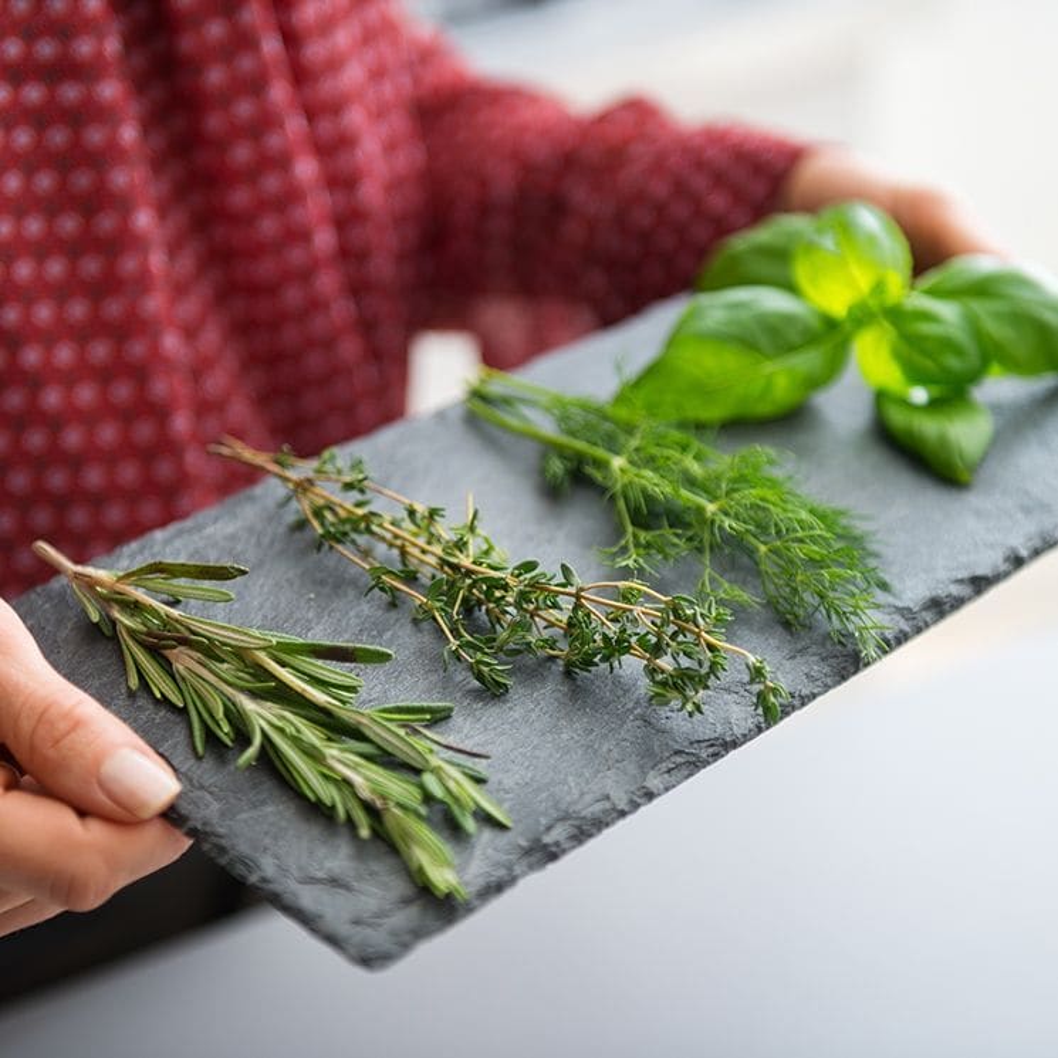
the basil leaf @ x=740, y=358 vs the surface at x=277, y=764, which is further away the basil leaf @ x=740, y=358
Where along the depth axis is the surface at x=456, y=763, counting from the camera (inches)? 17.4 inches
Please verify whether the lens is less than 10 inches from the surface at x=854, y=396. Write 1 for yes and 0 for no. 0
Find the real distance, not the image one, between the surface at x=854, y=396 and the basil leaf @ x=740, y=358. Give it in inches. 1.7 inches
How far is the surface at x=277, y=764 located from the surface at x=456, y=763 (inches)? 1.4 inches
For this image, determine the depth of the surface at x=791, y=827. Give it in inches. 23.4 inches
